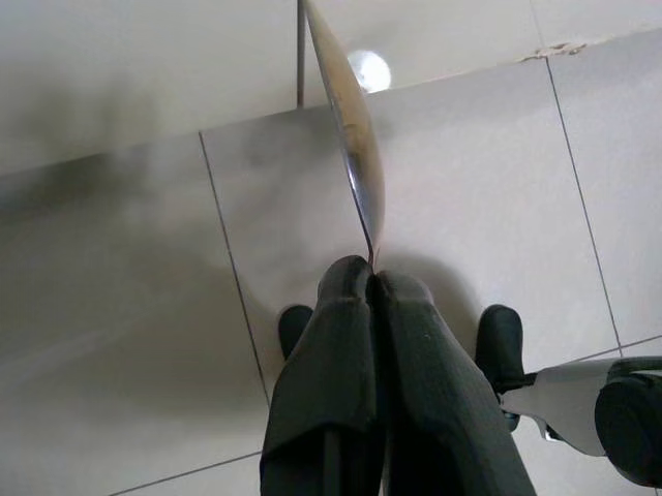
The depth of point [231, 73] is 17 inches.
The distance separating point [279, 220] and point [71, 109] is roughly 13 inches.
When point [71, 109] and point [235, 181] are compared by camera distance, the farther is point [235, 181].
